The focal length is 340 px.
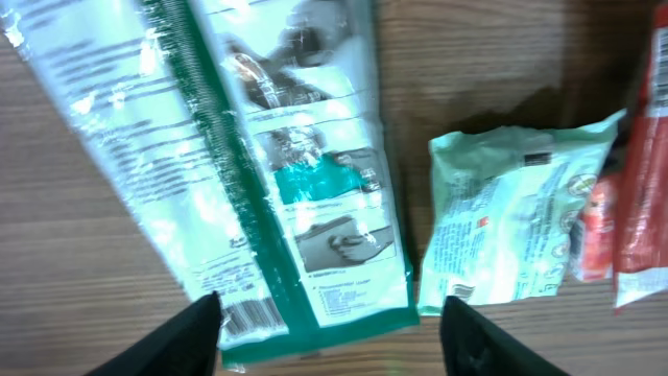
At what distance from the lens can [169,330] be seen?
0.231 feet

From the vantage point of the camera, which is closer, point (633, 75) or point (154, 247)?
point (633, 75)

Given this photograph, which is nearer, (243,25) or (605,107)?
(243,25)

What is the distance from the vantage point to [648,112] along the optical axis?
128 millimetres

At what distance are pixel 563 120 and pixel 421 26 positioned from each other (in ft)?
0.28

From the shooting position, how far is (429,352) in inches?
10.69

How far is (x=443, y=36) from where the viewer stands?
5.54 inches

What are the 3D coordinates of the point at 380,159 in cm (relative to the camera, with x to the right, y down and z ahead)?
(2.5, -1.4, 17.2)

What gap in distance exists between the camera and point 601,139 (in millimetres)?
144

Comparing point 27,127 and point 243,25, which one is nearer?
point 243,25

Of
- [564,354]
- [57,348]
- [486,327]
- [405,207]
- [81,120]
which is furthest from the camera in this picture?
[564,354]

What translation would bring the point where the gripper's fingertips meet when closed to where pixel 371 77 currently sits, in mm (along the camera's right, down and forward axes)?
(18, -83, 54)

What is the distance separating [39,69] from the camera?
142 mm

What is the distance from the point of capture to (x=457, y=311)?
0.09 m

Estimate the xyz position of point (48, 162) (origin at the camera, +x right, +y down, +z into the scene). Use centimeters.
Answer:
(-14.0, -1.2, 16.6)

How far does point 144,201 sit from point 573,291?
28.3cm

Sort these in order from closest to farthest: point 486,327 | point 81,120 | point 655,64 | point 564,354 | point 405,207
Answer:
point 486,327, point 655,64, point 81,120, point 405,207, point 564,354

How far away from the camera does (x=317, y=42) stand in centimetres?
13.8

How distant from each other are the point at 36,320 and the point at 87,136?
0.540ft

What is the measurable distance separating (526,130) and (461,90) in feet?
0.11

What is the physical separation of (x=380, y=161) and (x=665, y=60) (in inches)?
4.43

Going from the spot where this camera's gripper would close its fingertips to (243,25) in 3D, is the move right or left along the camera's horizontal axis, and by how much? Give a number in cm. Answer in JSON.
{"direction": "left", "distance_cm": 3.4}

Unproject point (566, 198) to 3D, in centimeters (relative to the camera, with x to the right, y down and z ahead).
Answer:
(11.1, 0.6, 15.8)

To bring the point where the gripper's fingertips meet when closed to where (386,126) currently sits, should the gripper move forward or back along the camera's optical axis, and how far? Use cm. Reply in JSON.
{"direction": "forward", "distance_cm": 6.8}

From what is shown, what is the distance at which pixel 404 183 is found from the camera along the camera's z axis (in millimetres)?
180

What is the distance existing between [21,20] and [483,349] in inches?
7.57

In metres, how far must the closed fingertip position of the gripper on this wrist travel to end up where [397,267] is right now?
0.12
